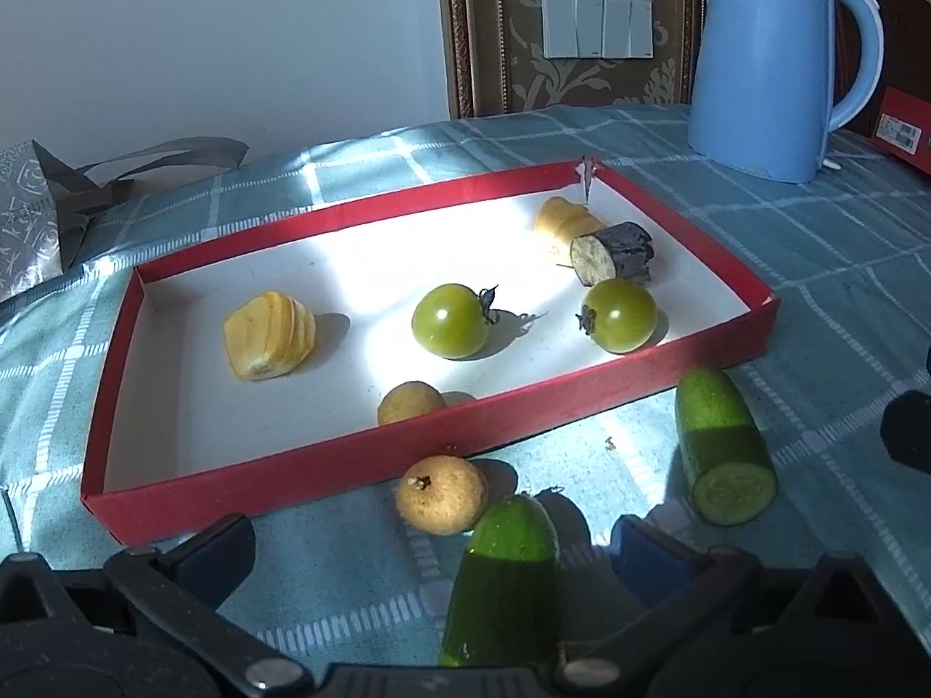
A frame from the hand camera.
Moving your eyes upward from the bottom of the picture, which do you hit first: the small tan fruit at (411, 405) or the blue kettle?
the small tan fruit

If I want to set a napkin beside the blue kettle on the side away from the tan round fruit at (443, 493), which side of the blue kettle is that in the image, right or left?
right

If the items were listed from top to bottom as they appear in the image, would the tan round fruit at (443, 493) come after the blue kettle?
yes

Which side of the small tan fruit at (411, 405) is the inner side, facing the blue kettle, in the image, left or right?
right

